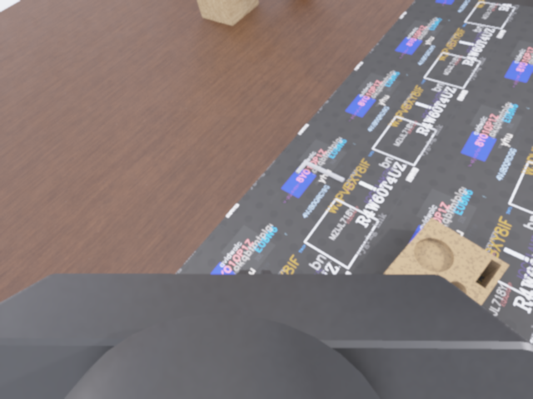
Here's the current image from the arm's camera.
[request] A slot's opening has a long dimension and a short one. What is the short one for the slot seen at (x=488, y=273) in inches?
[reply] 0.5
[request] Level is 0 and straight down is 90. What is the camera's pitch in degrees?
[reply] 57
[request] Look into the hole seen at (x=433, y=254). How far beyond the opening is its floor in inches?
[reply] 0.4
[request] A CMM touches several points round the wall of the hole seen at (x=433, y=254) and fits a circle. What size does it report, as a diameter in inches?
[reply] 1.8
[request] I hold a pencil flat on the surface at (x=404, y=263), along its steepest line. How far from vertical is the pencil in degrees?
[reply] 90
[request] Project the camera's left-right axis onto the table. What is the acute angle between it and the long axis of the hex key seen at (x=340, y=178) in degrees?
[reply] 38
